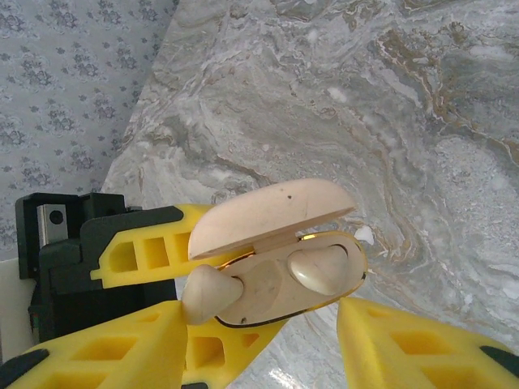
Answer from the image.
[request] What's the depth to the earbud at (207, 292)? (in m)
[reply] 0.087
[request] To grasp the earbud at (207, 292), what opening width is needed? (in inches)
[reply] 0.6
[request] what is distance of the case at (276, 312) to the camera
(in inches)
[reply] 3.8
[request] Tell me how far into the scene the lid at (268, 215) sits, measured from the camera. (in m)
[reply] 0.087
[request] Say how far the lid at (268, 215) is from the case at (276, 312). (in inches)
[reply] 1.3
